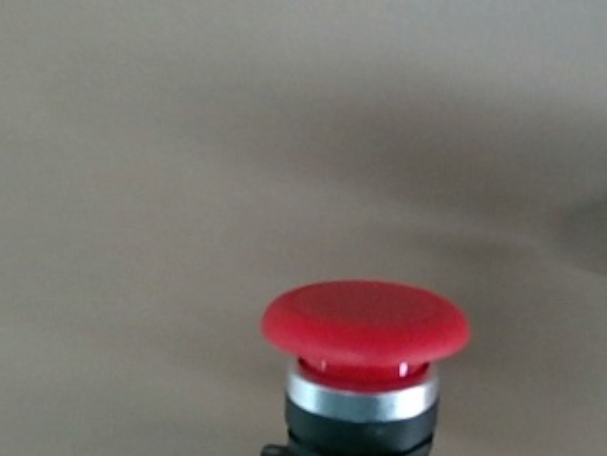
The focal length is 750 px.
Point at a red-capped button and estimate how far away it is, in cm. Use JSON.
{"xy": [357, 334], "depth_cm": 14.0}
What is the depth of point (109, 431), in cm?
33.4
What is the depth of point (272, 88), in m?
0.275
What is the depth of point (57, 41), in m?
0.277
